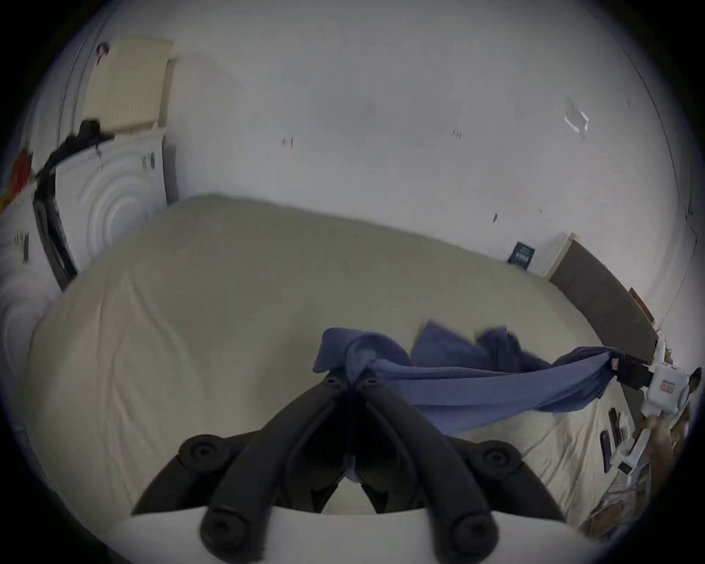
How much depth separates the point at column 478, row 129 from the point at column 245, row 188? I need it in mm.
In this image, the point at column 245, row 188 is behind the point at column 478, row 129 by roughly 202 mm.
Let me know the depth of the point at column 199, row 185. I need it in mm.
The camera is separated from the point at column 199, row 185 by 768 mm.
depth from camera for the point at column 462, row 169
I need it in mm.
The depth at the point at column 462, row 169 is 709 mm.
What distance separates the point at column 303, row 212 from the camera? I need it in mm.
The point at column 303, row 212 has a depth from the camera of 768 mm.
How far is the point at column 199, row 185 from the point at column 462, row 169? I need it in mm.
From the point at column 199, row 185 to the point at column 462, row 169 it is 1204 mm.
